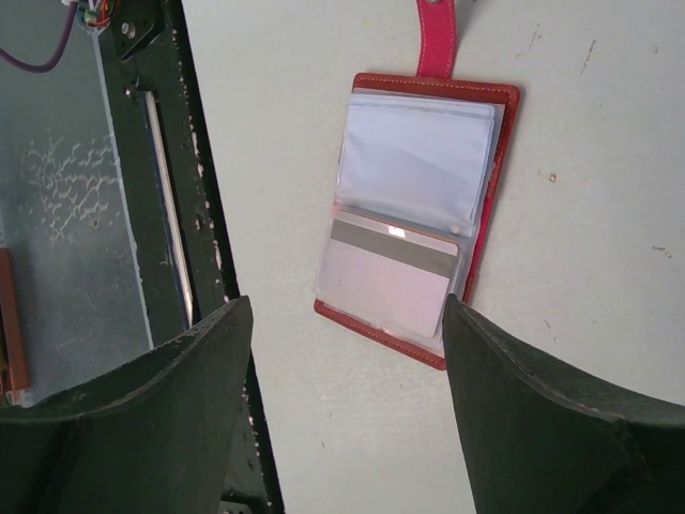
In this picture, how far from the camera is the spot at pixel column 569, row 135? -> About 222 mm.
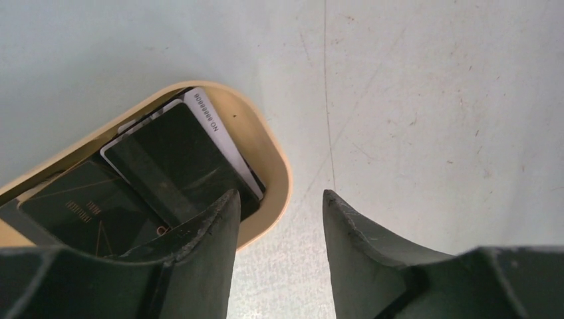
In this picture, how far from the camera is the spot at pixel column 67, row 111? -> About 162 mm.
